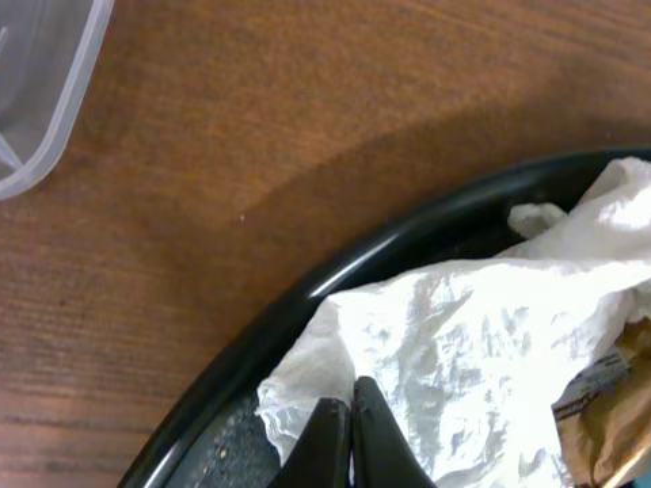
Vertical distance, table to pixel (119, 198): 0 cm
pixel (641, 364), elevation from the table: 4 cm
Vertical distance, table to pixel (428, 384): 4 cm
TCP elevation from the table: 4 cm
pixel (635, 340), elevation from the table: 4 cm
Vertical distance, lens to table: 13 cm
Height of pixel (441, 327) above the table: 4 cm
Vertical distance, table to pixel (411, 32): 0 cm
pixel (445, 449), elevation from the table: 4 cm
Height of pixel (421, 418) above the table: 4 cm
